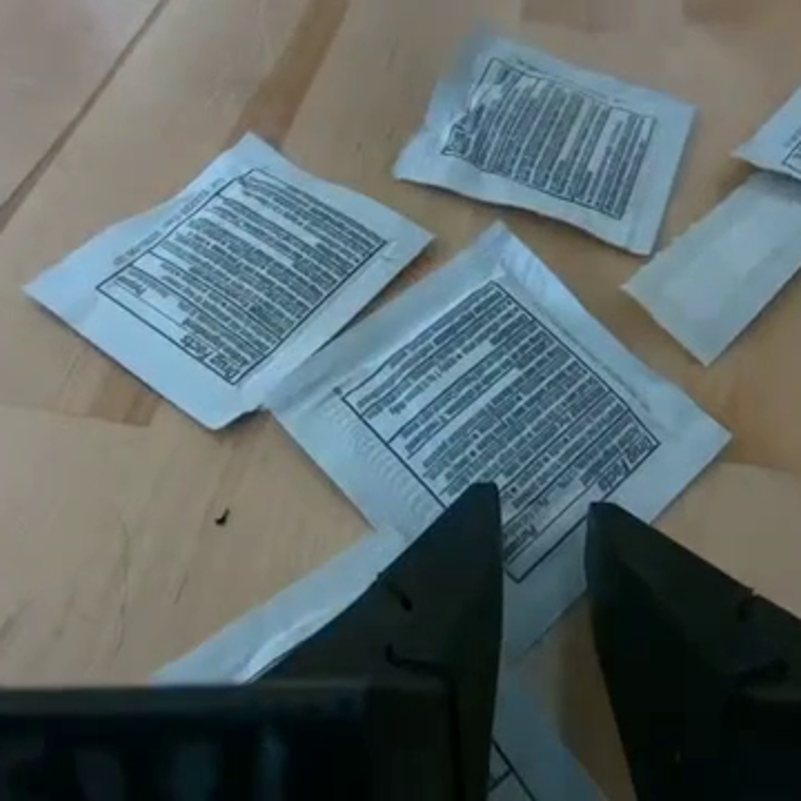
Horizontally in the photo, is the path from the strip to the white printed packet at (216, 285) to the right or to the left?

left

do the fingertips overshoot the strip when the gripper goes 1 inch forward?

no

